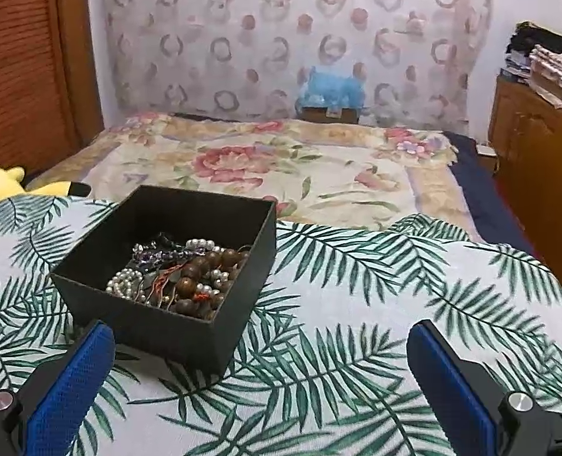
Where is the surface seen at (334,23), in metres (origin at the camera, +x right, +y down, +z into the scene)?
(0.312, -1.135, 1.781)

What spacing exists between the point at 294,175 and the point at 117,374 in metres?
0.917

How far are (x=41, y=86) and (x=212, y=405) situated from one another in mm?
1330

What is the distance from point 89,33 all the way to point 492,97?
8.423ft

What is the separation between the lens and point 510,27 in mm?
1556

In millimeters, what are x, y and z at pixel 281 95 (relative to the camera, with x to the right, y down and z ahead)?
(9, -781, 2043)

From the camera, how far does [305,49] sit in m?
1.883

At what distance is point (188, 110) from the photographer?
2.154 meters

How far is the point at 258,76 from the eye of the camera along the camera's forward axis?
6.541 feet

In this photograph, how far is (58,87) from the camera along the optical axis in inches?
44.26

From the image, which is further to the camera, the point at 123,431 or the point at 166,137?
the point at 166,137

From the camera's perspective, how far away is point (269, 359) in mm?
231

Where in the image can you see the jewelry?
[180, 278]

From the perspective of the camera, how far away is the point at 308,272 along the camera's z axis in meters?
0.301

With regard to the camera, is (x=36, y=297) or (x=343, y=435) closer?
(x=343, y=435)

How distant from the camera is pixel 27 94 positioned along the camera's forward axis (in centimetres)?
97.5

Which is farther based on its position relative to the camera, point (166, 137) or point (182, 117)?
point (182, 117)

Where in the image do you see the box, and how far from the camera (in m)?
(157, 328), 0.204 m

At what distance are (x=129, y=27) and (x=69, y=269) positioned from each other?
2235 millimetres
